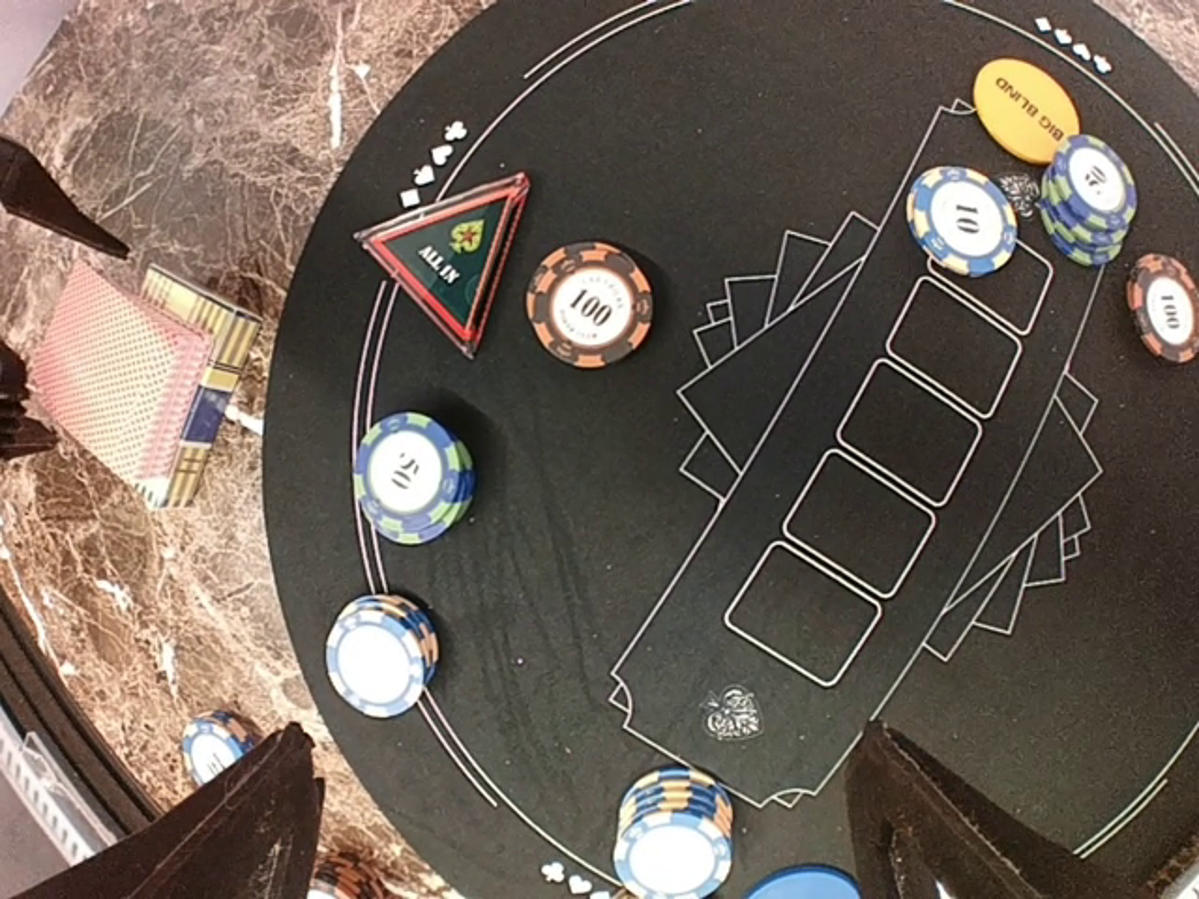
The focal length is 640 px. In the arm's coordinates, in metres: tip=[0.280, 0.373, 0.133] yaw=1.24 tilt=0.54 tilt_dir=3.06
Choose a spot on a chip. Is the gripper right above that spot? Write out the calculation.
Chip: pixel (589, 291)
Where the gripper would land: (638, 632)
Offset right in the image ≈ -0.013 m
Offset up in the image ≈ 0.113 m
Image right, in the arm's axes = (cos(yaw), sin(yaw)) = (cos(1.24), sin(1.24)) = (0.325, 0.946)
Image up, in the arm's axes = (-sin(yaw), cos(yaw)) = (-0.946, 0.325)
Move = offset right · image right + offset up · image up = -0.013 · (0.325, 0.946) + 0.113 · (-0.946, 0.325) = (-0.111, 0.024) m
Goal = tip + move = (0.280, 0.373) + (-0.111, 0.024) = (0.169, 0.397) m
Length of the move = √((-0.111)² + 0.024²) = 0.114 m
Lined up (within 0.02 m)? 0.114 ≥ 0.02, so no
